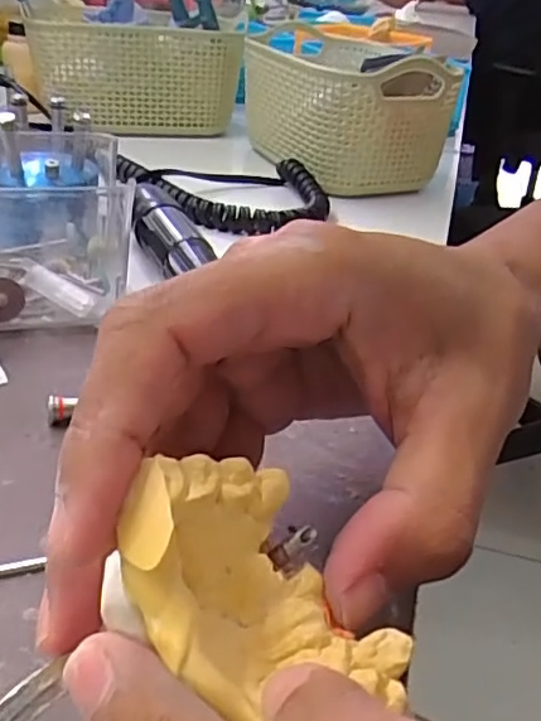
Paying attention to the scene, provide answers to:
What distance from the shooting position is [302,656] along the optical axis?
0.13 meters

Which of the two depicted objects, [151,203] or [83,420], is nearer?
[83,420]

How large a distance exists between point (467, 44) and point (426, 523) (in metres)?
1.48

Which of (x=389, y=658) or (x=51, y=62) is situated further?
(x=51, y=62)

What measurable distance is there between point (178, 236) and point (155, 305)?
20.7 cm

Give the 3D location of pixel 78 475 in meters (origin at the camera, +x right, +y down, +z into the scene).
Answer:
(-0.033, 0.020, 0.122)

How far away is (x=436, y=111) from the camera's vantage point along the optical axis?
45.5 centimetres

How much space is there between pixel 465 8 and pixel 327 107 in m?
2.02

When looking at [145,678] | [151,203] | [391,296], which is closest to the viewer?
[145,678]

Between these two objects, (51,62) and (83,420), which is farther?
(51,62)

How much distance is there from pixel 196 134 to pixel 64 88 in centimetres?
10.6

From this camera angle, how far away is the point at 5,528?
7.95 inches

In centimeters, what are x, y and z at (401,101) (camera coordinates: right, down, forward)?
(8.4, -16.6, 43.8)

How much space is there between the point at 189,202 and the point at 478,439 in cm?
29.3

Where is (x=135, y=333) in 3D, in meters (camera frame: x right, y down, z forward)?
(-0.025, -0.005, 0.129)

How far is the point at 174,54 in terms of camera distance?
0.53 meters

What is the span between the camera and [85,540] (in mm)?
122

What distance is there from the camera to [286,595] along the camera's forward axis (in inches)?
5.45

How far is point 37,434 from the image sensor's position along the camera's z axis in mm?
237

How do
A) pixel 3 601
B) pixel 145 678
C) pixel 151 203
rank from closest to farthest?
pixel 145 678 < pixel 3 601 < pixel 151 203

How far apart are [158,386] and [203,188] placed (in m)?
0.35

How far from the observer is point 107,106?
0.54 m

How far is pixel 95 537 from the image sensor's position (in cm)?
12.2
